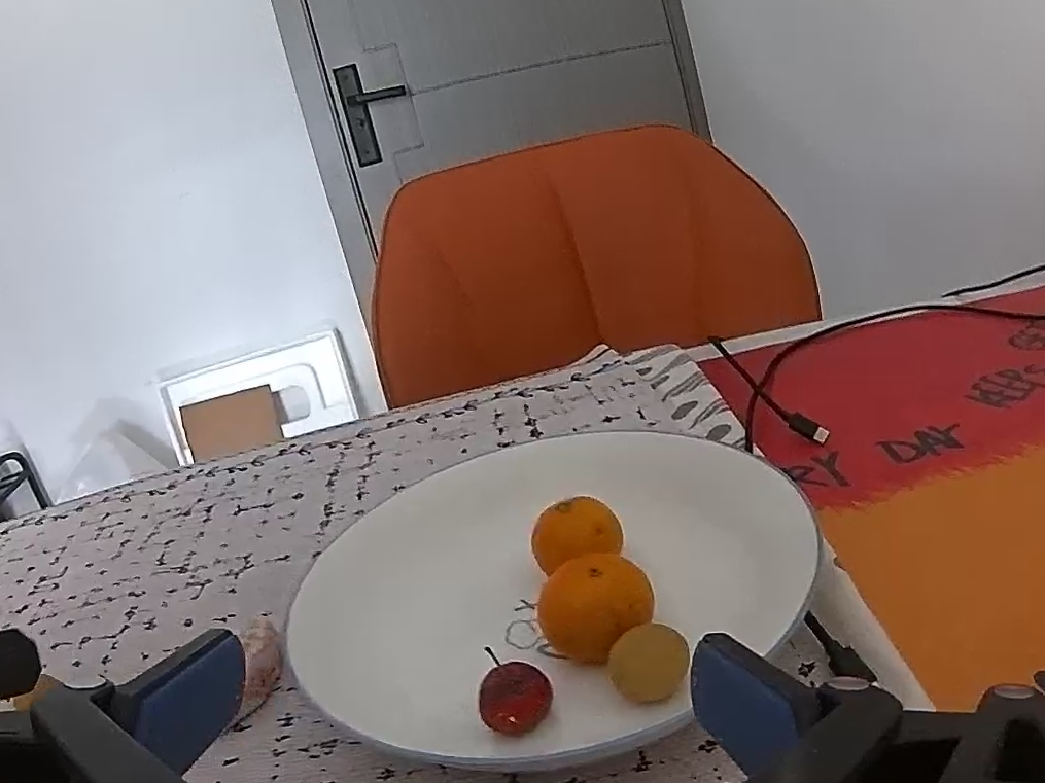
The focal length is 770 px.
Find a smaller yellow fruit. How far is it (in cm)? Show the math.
Position in the image: (650, 661)
Opposite edges: (620, 691), (679, 632)
Apparent size = sqrt((679 - 620)^2 + (691 - 632)^2) = 83 px
Real size ≈ 2.8 cm
Distance = focal length * real size / apparent size = 770 * 2.8 / 83 = 26.0 cm
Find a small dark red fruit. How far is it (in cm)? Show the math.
Position in the image: (513, 699)
Opposite edges: (508, 735), (521, 662)
Apparent size = sqrt((521 - 508)^2 + (735 - 662)^2) = 74 px
Real size ≈ 2.5 cm
Distance = focal length * real size / apparent size = 770 * 2.5 / 74 = 26.0 cm
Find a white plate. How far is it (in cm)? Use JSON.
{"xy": [432, 577], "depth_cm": 33.9}
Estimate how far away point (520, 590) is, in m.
0.329
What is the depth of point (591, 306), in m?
0.824
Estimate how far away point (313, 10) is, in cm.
146.8
